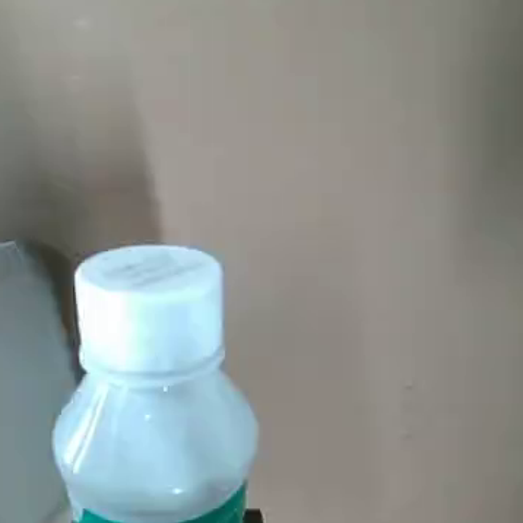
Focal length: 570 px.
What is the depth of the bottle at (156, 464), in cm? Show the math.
Physical size ~ 3.8 cm
Opposite edges: (59, 464), (250, 464)
Apparent size = 250 - 59 = 191 px
Depth = focal length * physical size / apparent size = 570 * 3.8 / 191 = 11.3 cm
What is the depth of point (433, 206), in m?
0.27
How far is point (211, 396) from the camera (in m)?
0.11
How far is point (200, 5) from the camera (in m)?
0.27
